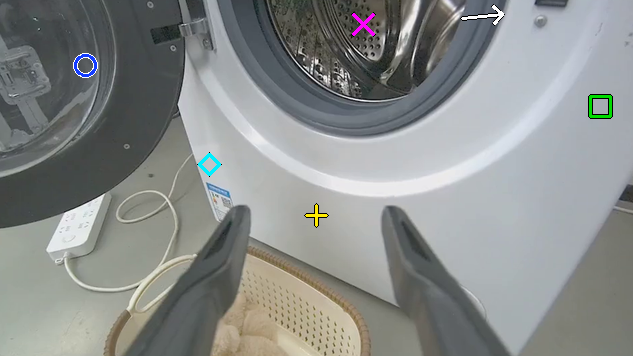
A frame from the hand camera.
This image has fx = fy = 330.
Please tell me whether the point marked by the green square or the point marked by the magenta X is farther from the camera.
The point marked by the magenta X
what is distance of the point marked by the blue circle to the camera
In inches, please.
15.5 inches
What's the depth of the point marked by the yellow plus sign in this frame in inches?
20.6 inches
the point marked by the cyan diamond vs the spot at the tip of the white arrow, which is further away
The point marked by the cyan diamond
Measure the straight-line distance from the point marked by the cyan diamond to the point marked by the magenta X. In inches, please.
17.1 inches
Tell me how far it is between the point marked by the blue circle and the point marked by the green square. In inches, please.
20.7 inches
